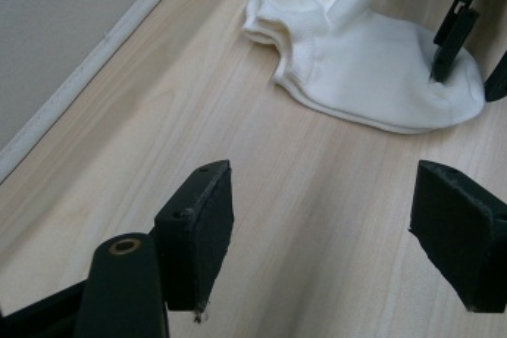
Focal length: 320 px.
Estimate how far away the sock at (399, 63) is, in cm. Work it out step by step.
True size ≈ 15.1 cm
Edge pixels: (246, 21), (483, 87)
Size in pixels = √((483 - 246)² + (87 - 21)²) = 246 px
Distance from the camera = focal length × true size / size in pixels = 320 × 15.1 / 246 = 19.6 cm
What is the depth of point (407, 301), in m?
0.155
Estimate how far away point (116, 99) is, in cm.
18.8
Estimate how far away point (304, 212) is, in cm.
16.9
